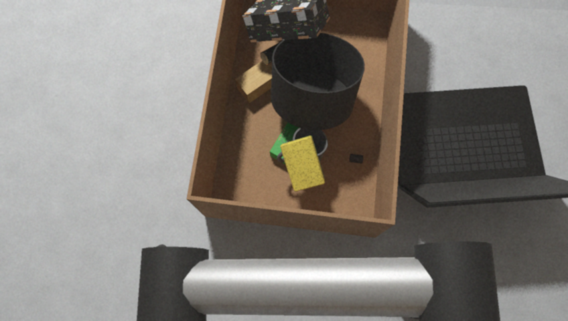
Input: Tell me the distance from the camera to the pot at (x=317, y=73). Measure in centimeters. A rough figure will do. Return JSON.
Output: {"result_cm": 120}
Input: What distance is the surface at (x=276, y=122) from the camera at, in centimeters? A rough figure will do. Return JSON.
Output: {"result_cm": 122}
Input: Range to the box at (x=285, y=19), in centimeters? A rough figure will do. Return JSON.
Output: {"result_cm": 106}
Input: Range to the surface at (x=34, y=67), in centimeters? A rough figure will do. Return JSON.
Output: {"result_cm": 127}
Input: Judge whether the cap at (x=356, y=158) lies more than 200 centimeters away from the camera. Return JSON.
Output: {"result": false}
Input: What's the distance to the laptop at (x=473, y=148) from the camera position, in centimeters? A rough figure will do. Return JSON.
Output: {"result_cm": 119}
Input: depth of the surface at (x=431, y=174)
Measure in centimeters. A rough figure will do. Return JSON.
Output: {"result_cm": 117}
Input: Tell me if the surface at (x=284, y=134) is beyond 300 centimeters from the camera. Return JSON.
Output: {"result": false}
